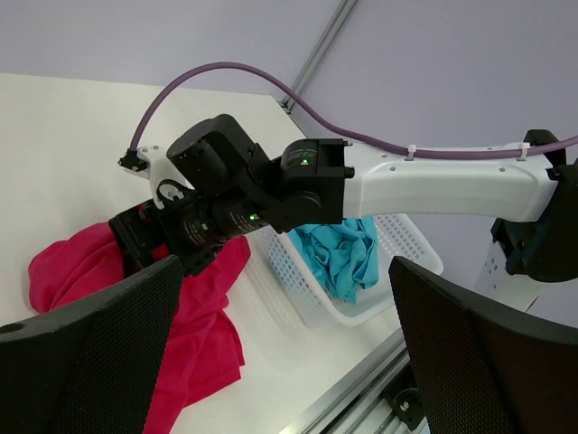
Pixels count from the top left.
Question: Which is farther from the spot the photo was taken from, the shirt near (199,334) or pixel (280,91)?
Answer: It would be pixel (280,91).

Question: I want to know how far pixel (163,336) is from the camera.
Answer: Depth: 12.9 centimeters.

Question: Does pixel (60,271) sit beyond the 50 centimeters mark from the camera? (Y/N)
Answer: N

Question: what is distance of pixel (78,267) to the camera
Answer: Around 38.4 centimeters.

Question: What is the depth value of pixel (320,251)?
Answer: Roughly 62.7 centimeters.

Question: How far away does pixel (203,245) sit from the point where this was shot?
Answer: The depth is 38.5 centimeters.

